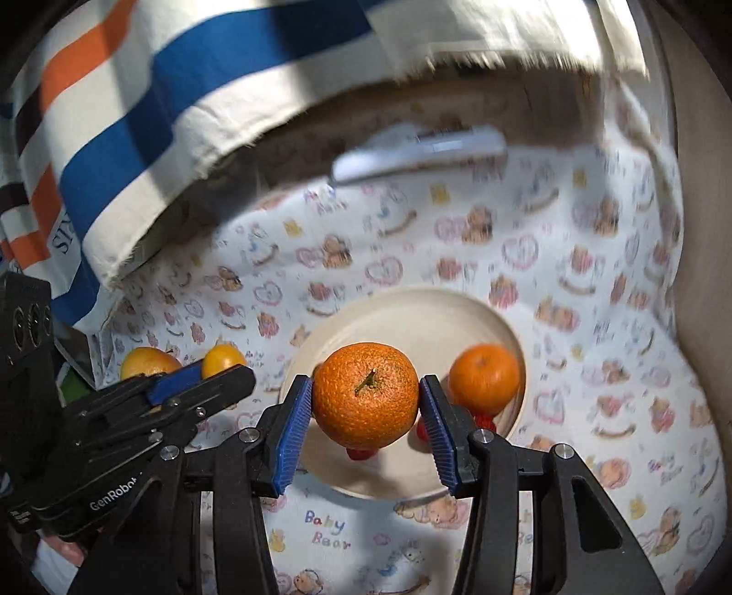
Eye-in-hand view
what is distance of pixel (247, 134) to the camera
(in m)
The depth is 0.151 m.
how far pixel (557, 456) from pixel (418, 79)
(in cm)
I'd say 38.6 cm.
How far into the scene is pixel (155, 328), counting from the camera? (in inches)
14.8 in.
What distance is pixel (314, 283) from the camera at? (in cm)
Estimated at 28.4 cm.
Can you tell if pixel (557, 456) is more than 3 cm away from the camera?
Yes.
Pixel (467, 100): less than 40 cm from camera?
Yes.
